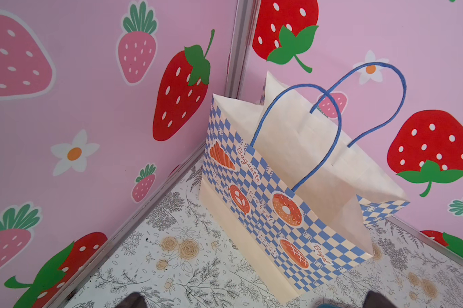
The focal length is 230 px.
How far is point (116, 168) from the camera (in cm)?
38.7
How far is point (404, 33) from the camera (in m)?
0.392
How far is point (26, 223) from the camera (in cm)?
28.4
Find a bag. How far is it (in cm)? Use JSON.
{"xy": [294, 217], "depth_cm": 28.1}
